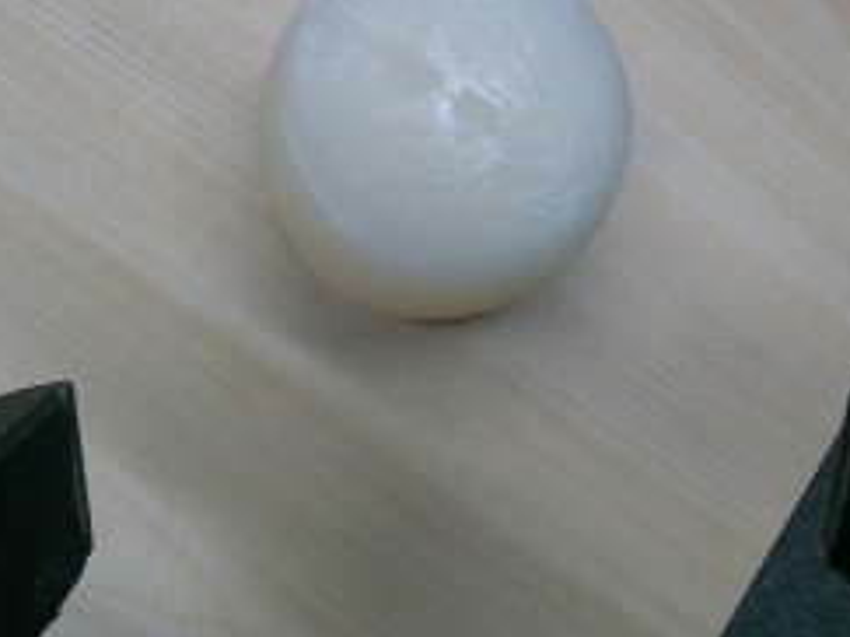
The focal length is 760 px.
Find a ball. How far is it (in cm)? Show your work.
Position in the image: (449, 120)
Edges: (264, 131), (631, 131)
Size in pixels = 631 - 264 = 367 px
Actual size ≈ 6.2 cm
Depth = focal length × actual size / size in pixels = 760 × 6.2 / 367 = 12.8 cm
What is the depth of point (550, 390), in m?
0.163
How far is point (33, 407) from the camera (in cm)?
8.1
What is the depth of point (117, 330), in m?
0.152
